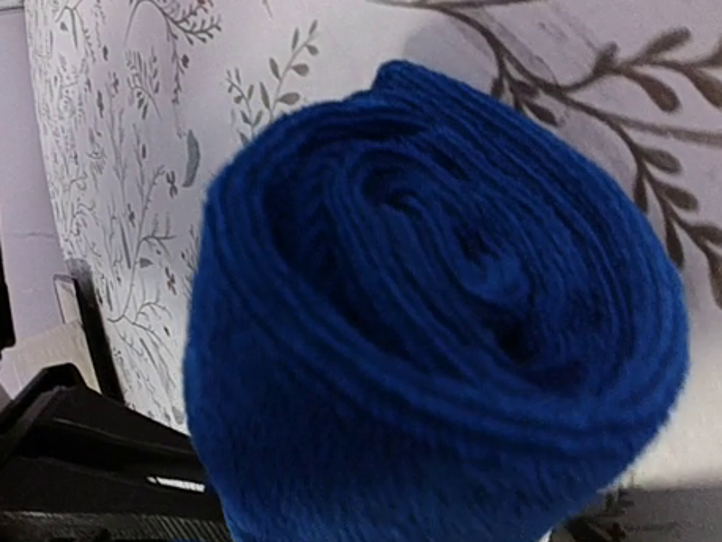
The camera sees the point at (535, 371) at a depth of 70 millimeters.
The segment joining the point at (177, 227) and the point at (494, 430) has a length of 191 millimeters.
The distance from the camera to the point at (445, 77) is 90 millimeters.
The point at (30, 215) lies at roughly 655 millimeters from the camera.
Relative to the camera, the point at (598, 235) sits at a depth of 72 millimeters.
